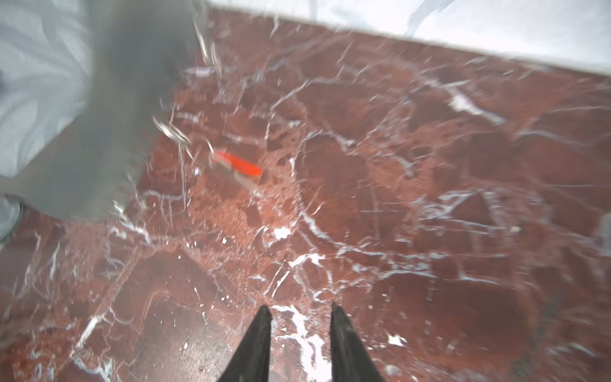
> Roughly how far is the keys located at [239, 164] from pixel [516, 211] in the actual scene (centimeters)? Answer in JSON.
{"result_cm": 34.5}
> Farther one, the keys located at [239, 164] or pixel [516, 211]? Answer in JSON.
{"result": "keys located at [239, 164]"}
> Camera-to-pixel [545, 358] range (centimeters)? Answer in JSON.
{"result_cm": 18.4}
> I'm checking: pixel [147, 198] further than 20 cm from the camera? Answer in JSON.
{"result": true}
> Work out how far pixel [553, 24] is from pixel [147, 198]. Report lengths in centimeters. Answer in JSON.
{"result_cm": 62.7}
